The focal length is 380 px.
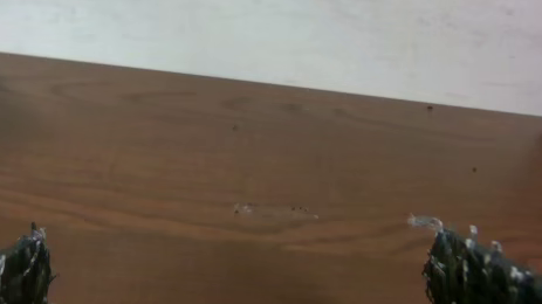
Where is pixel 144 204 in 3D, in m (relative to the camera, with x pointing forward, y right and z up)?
(0.337, -0.115, -0.047)

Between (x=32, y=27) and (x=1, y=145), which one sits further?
(x=32, y=27)

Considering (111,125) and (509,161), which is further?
(509,161)

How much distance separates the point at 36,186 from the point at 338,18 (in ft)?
1.488

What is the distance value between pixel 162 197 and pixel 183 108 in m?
0.179

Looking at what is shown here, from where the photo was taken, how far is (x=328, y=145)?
484 millimetres

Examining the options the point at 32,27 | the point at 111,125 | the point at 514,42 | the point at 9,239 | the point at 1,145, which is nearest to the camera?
the point at 9,239

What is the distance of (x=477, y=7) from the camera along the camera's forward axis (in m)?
0.576

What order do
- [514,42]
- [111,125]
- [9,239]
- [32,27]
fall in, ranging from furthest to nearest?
[514,42]
[32,27]
[111,125]
[9,239]

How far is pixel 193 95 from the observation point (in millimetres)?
532

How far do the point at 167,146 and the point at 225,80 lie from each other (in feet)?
0.702

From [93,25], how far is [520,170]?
0.620m

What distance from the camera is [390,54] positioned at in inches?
23.68

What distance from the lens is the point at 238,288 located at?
0.286 metres

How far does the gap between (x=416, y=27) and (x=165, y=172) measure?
43.4 centimetres

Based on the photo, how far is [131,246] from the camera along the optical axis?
29.6 cm

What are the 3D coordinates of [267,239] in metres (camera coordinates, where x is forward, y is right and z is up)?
(0.332, -0.004, -0.074)

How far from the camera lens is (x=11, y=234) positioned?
0.281 meters

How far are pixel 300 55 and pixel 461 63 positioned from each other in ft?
0.841

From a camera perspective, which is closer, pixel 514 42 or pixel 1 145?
pixel 1 145

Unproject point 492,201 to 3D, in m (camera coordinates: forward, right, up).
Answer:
(0.450, 0.243, -0.054)

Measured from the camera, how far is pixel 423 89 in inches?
25.19

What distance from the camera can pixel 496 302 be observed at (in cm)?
7.4
